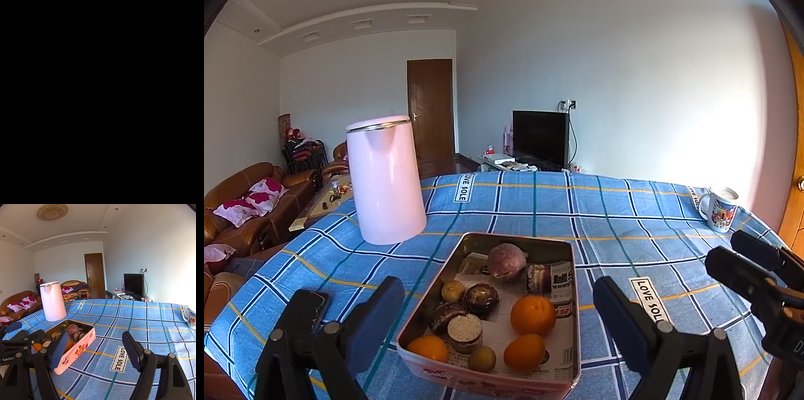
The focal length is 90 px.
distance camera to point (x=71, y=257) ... 13.0 feet
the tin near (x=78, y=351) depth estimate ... 0.8 feet
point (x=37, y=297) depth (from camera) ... 10.1 feet
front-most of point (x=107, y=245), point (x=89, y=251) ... Point (x=107, y=245)
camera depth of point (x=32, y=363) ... 0.2 feet
